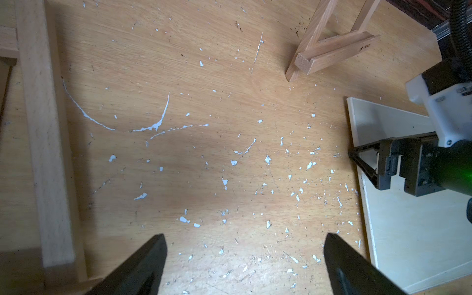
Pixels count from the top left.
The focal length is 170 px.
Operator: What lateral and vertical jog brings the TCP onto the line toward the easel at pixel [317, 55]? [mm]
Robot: 107 millimeters to the right and 93 millimeters up
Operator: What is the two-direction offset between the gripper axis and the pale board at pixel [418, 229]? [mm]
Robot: 337 millimeters to the right and 182 millimeters down
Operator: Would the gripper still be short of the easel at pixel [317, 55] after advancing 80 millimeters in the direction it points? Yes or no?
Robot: yes
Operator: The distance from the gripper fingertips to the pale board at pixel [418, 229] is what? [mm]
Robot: ~412 millimeters
